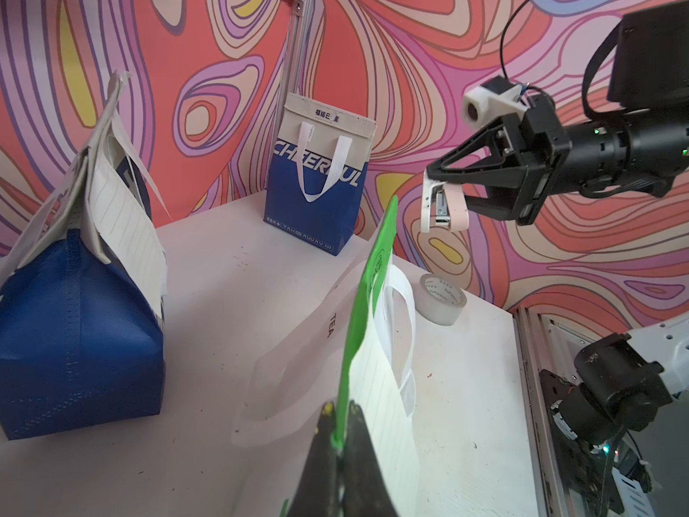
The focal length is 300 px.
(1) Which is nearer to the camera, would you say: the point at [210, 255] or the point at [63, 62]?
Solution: point at [63, 62]
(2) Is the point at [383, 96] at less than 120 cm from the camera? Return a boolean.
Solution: true
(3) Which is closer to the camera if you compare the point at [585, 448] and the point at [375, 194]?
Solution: point at [585, 448]
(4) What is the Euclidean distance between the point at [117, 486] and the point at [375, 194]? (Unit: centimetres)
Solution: 68.6
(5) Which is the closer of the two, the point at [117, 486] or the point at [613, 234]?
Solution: point at [117, 486]
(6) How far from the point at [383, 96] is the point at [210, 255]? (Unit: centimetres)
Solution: 50.5
